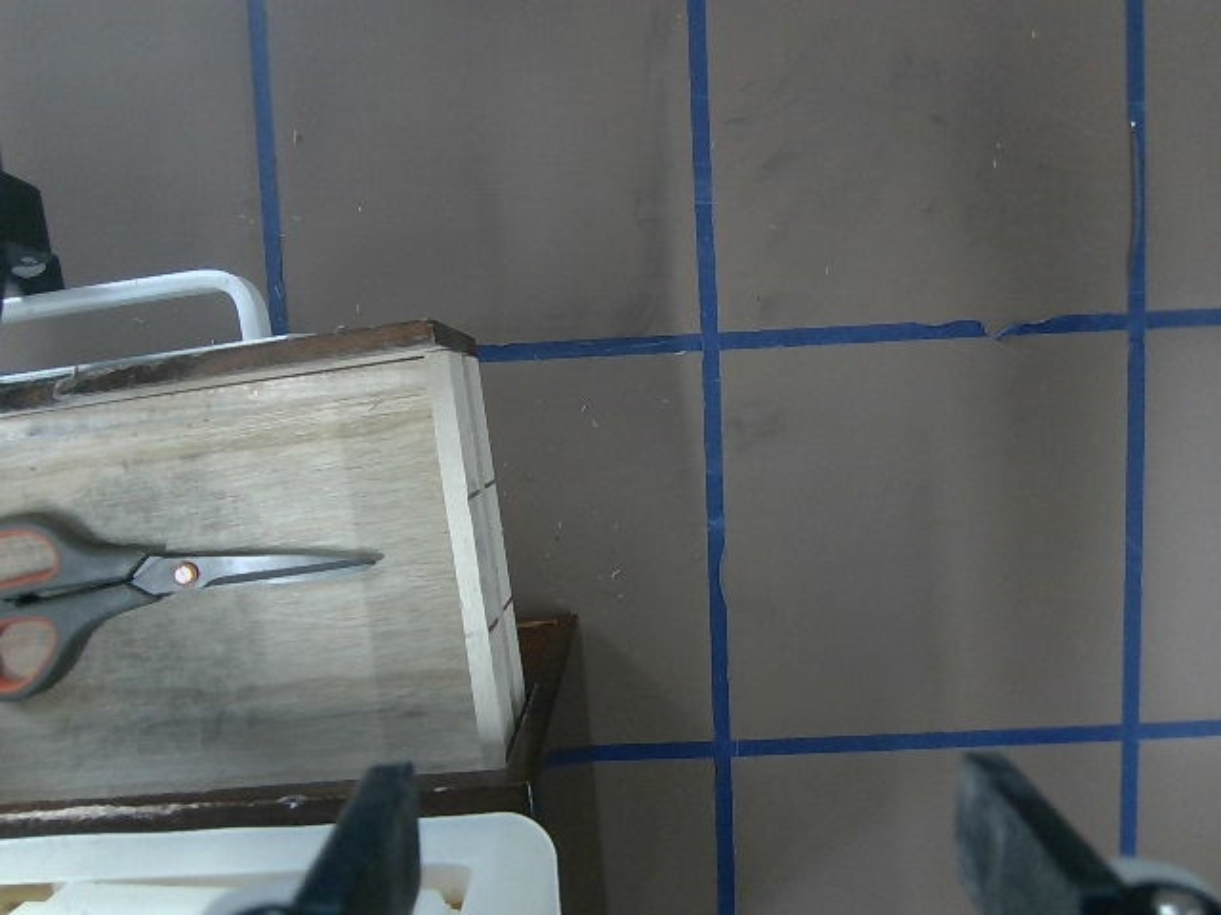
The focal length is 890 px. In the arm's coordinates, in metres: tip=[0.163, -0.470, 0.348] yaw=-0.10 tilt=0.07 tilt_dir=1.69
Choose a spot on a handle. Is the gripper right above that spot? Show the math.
Handle: pixel (44, 633)
Where the gripper would land: (651, 541)
Offset right in the picture: about -0.259 m
Offset up in the picture: about -0.017 m
Picture right, in the arm's axes = (cos(yaw), sin(yaw)) = (cos(-0.10), sin(-0.10)) = (0.995, -0.100)
Picture up, in the arm's axes = (-sin(yaw), cos(yaw)) = (0.100, 0.995)
Move = offset right * picture right + offset up * picture up = -0.259 * (0.995, -0.100) + (-0.017) * (0.100, 0.995) = (-0.259, 0.009) m
Goal = tip + move = (0.163, -0.470) + (-0.259, 0.009) = (-0.096, -0.461) m
Length of the move = sqrt((-0.259)^2 + 0.009^2) = 0.259 m
Lined up (within 0.02 m)? 0.259 >= 0.02, so no
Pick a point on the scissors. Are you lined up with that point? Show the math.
Scissors: pixel (65, 580)
Where the gripper would land: (651, 541)
Offset right in the picture: about -0.247 m
Offset up in the picture: about 0.006 m, after correcting for the viewing angle (in raw pixels, the point is below the landing spot)
Picture right, in the arm's axes = (cos(yaw), sin(yaw)) = (cos(-0.10), sin(-0.10)) = (0.995, -0.100)
Picture up, in the arm's axes = (-sin(yaw), cos(yaw)) = (0.100, 0.995)
Move = offset right * picture right + offset up * picture up = -0.247 * (0.995, -0.100) + 0.006 * (0.100, 0.995) = (-0.245, 0.031) m
Goal = tip + move = (0.163, -0.470) + (-0.245, 0.031) = (-0.082, -0.439) m
Length of the move = sqrt((-0.245)^2 + 0.031^2) = 0.247 m
Lined up (within 0.02 m)? 0.247 >= 0.02, so no
